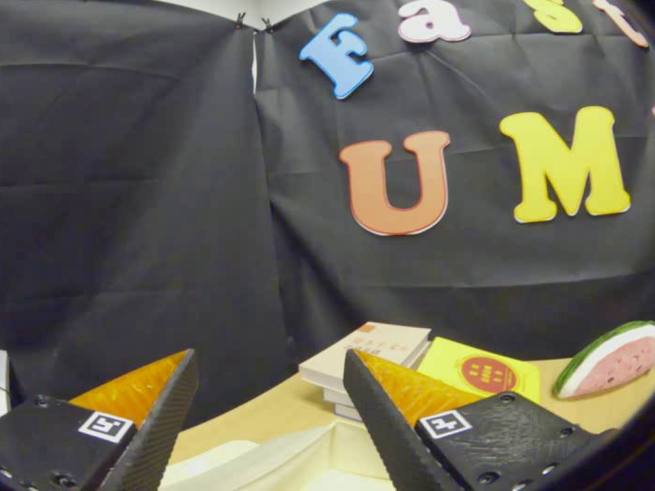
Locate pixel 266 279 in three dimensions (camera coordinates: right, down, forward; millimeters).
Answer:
(-199, 134, 984)

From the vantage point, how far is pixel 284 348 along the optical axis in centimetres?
103.4

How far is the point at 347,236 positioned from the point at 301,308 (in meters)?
0.339

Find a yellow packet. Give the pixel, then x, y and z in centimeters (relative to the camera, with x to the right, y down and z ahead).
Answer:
[480, 369], at (29.0, 26.4, 45.2)

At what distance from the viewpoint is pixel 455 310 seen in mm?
763

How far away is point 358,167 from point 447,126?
30.8 cm

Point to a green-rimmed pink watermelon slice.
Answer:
(610, 360)

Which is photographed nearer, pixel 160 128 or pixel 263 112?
pixel 160 128

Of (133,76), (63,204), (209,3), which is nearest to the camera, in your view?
(63,204)

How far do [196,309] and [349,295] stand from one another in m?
0.473

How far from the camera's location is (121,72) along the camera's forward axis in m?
0.580

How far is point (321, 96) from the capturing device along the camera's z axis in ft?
2.967

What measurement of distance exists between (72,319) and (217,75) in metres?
1.023

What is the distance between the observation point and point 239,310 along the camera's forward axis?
91.6 centimetres

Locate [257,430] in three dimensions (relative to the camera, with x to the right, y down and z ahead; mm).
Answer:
(-113, 418, 461)

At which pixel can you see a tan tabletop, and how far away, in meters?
(252,415), 0.516 meters

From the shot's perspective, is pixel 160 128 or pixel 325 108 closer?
pixel 160 128

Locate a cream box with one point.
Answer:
(270, 476)

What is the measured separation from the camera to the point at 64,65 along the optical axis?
1.419 ft

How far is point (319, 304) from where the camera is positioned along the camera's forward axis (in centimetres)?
100.4

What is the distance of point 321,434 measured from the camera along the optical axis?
0.283 metres
